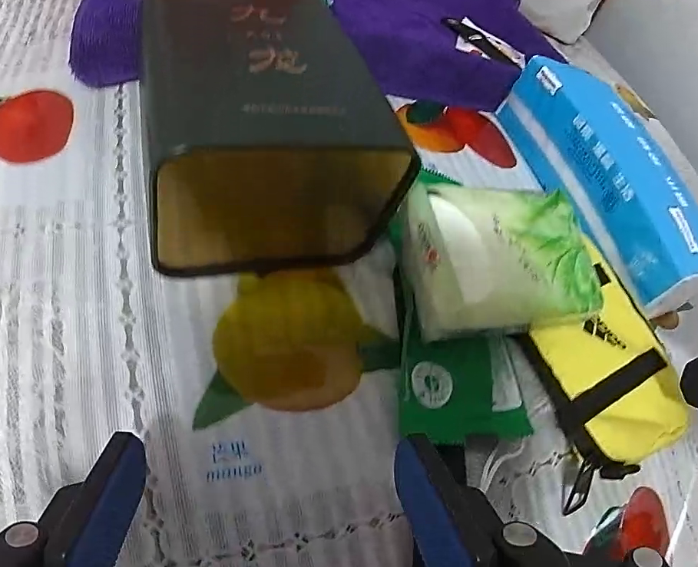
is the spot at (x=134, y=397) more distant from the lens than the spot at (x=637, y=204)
Nope.

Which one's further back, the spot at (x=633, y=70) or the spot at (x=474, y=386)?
The spot at (x=633, y=70).

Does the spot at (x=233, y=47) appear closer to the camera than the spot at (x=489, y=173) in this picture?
Yep.

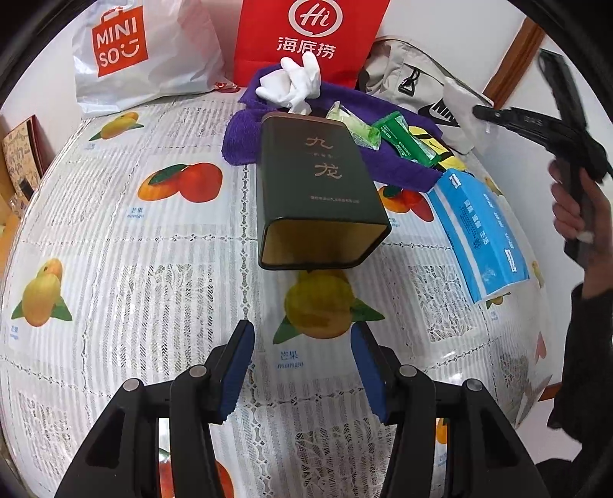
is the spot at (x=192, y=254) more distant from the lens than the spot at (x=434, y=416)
Yep.

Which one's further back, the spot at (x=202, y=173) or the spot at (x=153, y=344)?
The spot at (x=202, y=173).

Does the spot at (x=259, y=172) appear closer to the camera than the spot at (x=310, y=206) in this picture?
Nope.

